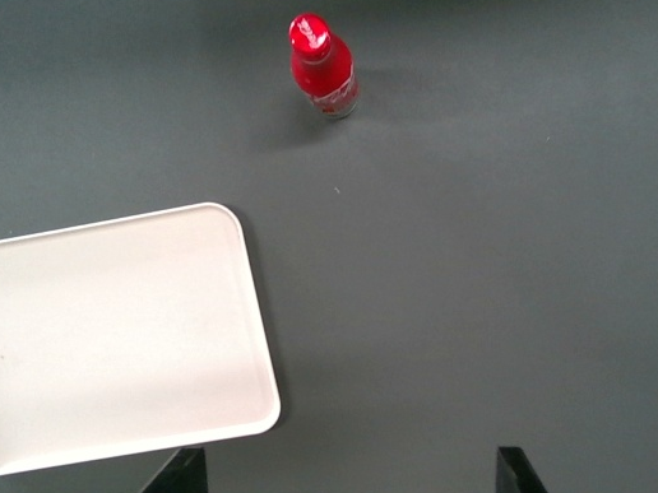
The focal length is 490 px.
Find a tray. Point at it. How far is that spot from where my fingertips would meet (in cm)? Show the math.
Where the fingertips would meet: at (346, 456), depth ~ 15.5 cm
Tray: at (114, 338), depth ~ 55.7 cm
Forward = object depth - fingertip depth = 55.7 - 15.5 = 40.2 cm
Right of the fingertips ~ -29.0 cm
Down from the fingertips ~ 0.5 cm
Total distance = sqrt(forward**2 + right**2 + down**2) = sqrt(40.2**2 + (-29.0)**2 + 0.5**2) = 49.6 cm
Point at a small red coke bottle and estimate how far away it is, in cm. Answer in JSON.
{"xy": [321, 56], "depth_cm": 36.0}
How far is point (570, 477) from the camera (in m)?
0.588
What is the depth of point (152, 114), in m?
0.517
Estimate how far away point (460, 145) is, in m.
0.524
